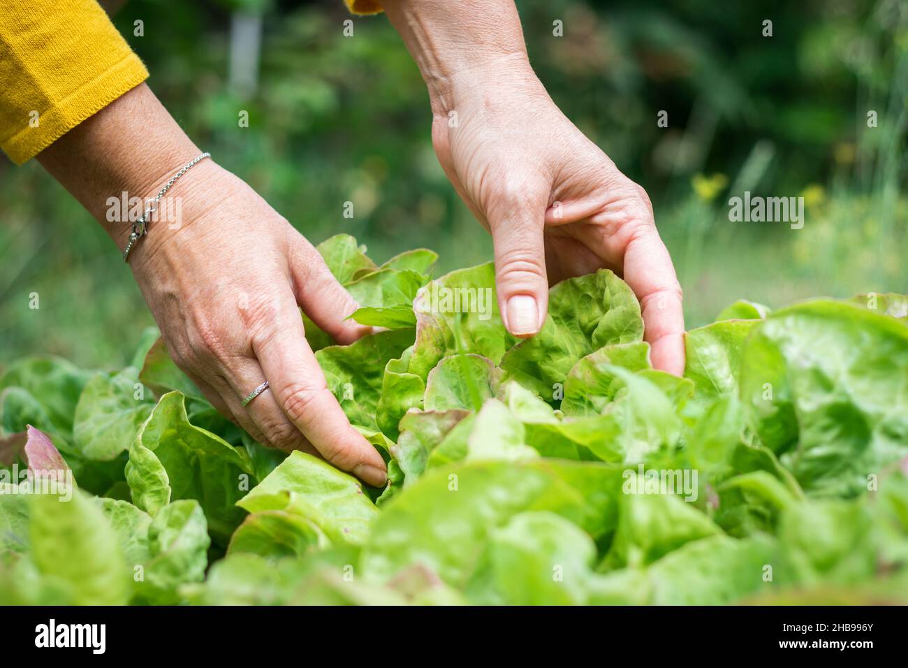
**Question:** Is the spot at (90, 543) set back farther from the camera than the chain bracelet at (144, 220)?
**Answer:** No.

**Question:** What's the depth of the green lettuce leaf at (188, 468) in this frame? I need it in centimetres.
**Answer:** It's roughly 54.0 centimetres from the lens.

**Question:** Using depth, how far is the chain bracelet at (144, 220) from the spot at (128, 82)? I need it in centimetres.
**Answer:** They're about 6.4 centimetres apart.

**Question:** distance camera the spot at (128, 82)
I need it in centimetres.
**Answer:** About 57.8 centimetres.

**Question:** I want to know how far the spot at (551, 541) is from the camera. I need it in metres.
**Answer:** It's 0.392 metres away.

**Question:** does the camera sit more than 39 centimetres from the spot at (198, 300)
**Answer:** Yes.

